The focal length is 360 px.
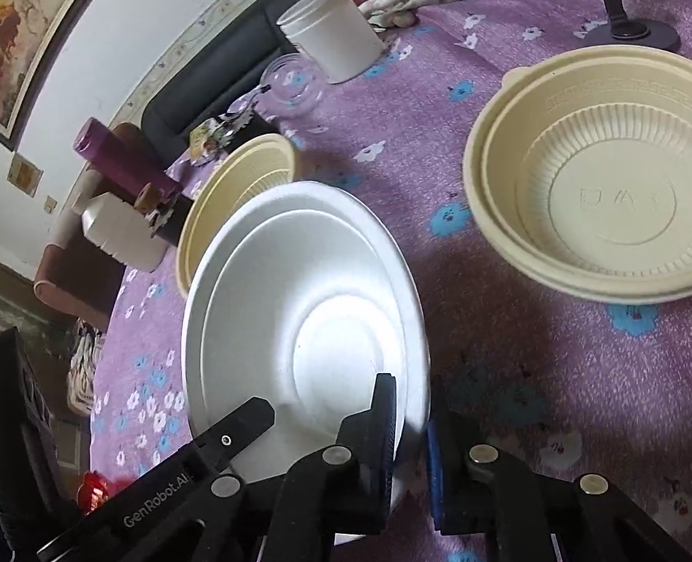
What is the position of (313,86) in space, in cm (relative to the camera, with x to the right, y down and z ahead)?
(-4.7, -23.3, 39.3)

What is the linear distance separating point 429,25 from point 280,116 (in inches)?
7.88

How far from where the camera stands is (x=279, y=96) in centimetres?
37.1

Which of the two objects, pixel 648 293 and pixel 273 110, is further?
pixel 273 110

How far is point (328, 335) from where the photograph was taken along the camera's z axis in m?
0.185

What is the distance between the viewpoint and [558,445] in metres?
0.120

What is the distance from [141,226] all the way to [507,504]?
0.536 metres

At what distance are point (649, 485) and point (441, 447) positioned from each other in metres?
0.099

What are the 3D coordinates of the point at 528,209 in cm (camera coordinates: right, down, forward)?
(9.0, -3.7, 16.2)

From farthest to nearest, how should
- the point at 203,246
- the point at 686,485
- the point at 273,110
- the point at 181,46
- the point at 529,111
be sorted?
the point at 181,46
the point at 273,110
the point at 203,246
the point at 529,111
the point at 686,485

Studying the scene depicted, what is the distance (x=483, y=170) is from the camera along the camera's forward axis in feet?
0.508

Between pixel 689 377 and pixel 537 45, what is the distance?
25.7cm

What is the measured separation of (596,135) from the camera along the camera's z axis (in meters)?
0.157

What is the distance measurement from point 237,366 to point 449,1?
1.466 ft

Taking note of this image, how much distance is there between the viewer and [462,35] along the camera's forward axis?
0.934 ft

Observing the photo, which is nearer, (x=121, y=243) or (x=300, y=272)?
(x=300, y=272)

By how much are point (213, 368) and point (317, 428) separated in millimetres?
68

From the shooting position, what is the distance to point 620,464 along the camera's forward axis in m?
0.099

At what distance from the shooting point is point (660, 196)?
12.6 centimetres

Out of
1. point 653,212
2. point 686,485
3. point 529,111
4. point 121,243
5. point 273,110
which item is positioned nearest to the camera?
point 686,485

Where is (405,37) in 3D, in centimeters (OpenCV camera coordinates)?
(5.6, -27.6, 34.0)

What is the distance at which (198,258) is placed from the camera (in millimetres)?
304

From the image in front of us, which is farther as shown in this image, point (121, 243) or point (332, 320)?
point (121, 243)
